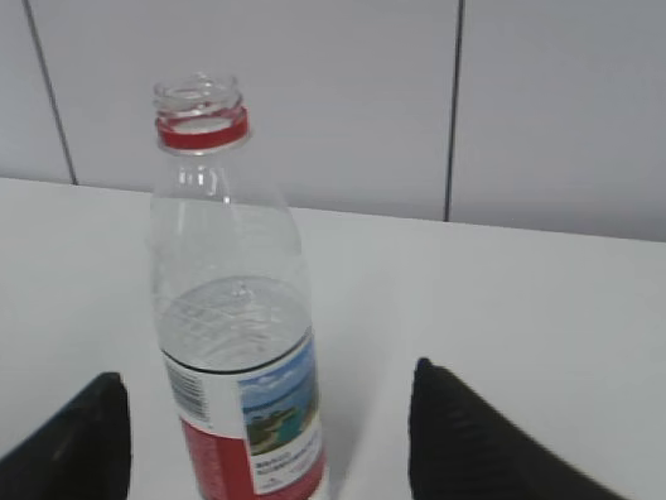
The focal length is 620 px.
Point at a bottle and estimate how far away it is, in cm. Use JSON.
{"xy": [230, 287], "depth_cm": 22.2}
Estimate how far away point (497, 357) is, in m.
0.41
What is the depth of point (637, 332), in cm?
41.7
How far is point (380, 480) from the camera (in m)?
0.34
